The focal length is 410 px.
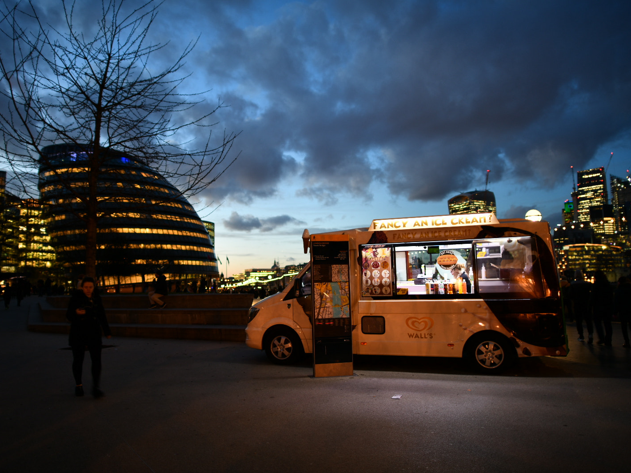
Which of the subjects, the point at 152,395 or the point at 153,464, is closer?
the point at 153,464

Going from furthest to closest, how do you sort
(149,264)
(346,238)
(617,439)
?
(149,264)
(346,238)
(617,439)

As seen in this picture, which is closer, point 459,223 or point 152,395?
point 152,395

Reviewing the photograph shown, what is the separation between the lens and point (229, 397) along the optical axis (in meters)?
5.74

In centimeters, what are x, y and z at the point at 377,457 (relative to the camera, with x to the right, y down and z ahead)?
(56, 200, 370)

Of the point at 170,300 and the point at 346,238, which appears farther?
the point at 170,300

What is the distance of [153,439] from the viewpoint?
4180mm

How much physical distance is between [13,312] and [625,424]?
25.4m

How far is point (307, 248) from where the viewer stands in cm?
782

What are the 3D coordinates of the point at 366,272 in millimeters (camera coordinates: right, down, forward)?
(983, 700, 7909)

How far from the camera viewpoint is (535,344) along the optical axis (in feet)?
23.4

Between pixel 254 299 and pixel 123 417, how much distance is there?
23.4m

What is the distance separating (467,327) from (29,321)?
1522cm

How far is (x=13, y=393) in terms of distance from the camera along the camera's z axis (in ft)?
19.7

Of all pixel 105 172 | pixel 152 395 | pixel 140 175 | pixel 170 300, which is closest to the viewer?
pixel 152 395

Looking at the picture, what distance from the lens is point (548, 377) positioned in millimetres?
6901

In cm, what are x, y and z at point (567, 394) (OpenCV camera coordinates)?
(354, 222, 582)

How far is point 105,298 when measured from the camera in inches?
667

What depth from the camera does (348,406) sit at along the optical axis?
528 centimetres

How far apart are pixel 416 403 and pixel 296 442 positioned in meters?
1.97

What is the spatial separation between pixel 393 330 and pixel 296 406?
9.61 feet

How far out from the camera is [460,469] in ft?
11.4

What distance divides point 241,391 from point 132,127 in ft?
22.6
